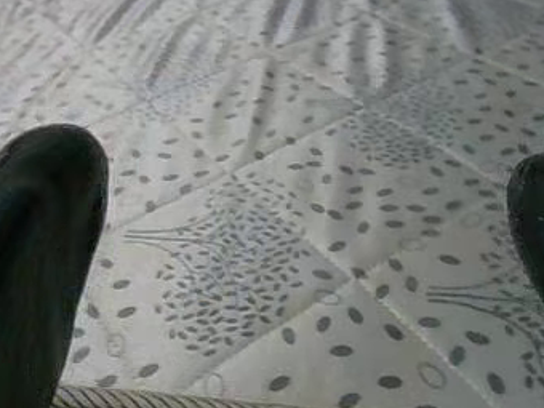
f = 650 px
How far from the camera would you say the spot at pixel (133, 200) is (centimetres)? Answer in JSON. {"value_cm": 34.6}
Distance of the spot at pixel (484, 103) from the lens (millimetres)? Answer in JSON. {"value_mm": 385}
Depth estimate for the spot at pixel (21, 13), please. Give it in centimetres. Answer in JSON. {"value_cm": 55.6}
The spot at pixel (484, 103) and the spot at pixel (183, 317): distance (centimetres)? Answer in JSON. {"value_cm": 22.1}
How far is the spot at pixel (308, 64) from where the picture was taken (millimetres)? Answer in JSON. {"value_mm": 438}
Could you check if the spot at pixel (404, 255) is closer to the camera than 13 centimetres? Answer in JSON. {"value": false}
